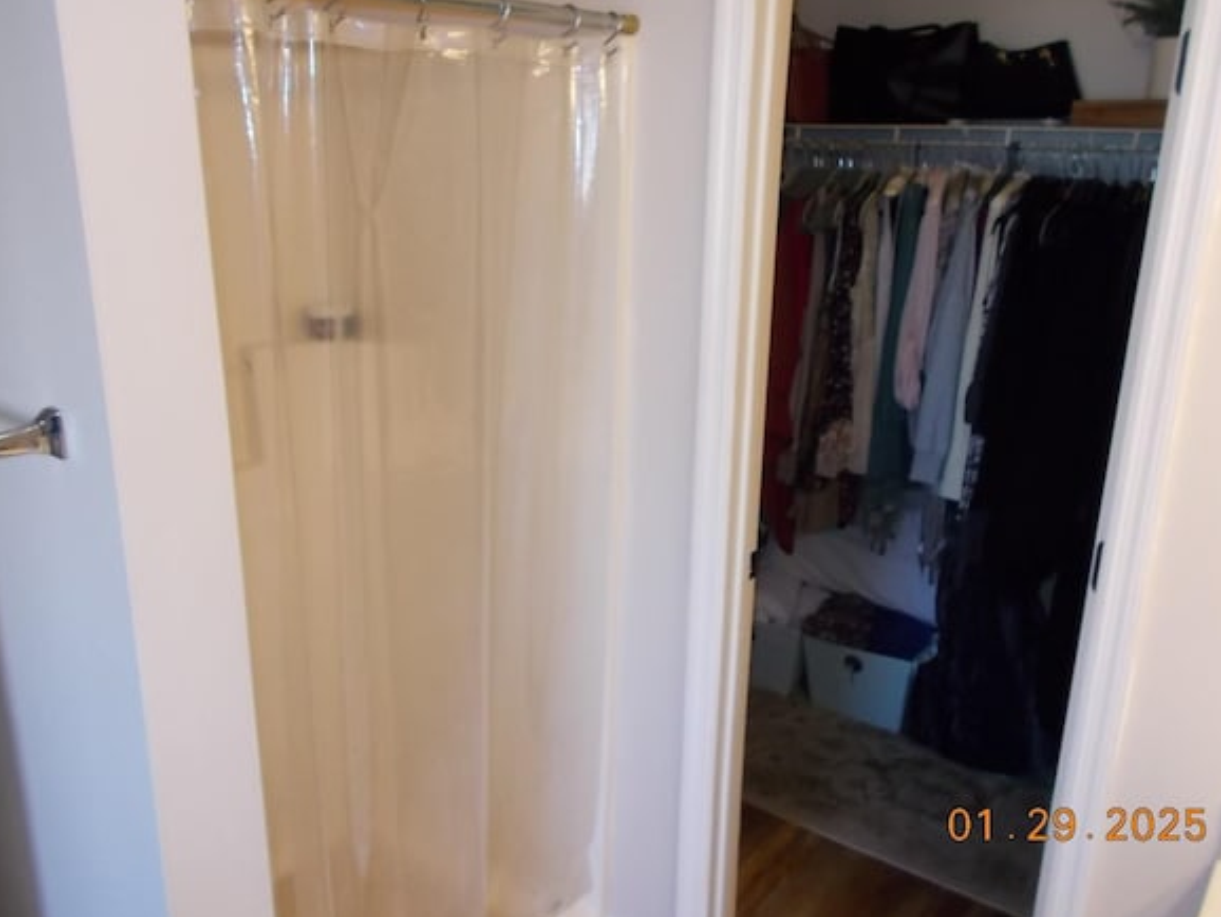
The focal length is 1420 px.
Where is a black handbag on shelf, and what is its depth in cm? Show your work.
Position in the image: (903, 72)
Opposite edges: (831, 83), (974, 60)
Size in pixels = sqrt((974 - 831)**2 + (83 - 60)**2) = 145 px
True size ~ 36.4 cm
Depth = focal length * true size / size in pixels = 1420 * 36.4 / 145 = 356.5 cm
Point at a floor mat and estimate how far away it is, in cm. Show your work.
Position in the image: (894, 799)
Opposite edges: (746, 732), (1038, 867)
Size in pixels = sqrt((1038 - 746)**2 + (867 - 732)**2) = 322 px
True size ~ 80.4 cm
Depth = focal length * true size / size in pixels = 1420 * 80.4 / 322 = 354.6 cm
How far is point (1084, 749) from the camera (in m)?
2.308
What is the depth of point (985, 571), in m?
3.380
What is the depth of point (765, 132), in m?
2.364
